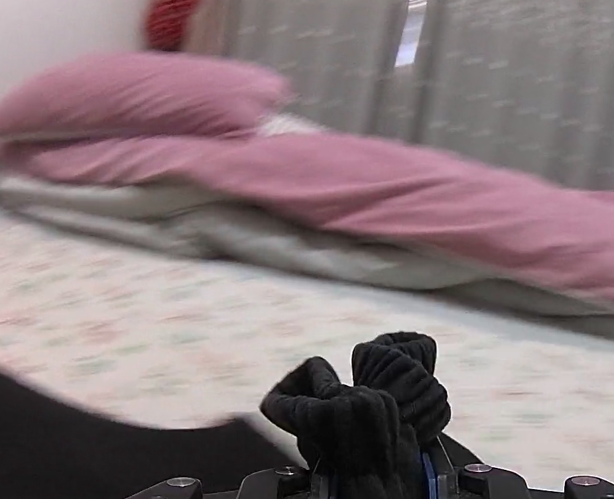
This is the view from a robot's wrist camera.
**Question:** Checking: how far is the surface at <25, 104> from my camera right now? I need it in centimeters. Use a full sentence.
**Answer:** The camera sees the surface at <25, 104> at a depth of 84.3 cm.

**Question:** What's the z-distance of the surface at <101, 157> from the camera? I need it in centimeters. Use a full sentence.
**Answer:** The depth of the surface at <101, 157> is 80.0 cm.

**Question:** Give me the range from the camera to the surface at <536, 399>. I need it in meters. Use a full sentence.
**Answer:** The z-distance from the camera to the surface at <536, 399> is 0.442 m.

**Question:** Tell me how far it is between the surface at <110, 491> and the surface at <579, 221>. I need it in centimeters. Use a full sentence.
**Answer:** The distance separating the surface at <110, 491> and the surface at <579, 221> is roughly 69.6 cm.

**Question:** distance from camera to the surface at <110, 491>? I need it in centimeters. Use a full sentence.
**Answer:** Measured from the camera, the surface at <110, 491> is 24.2 cm away.

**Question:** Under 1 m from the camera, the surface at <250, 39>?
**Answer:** no

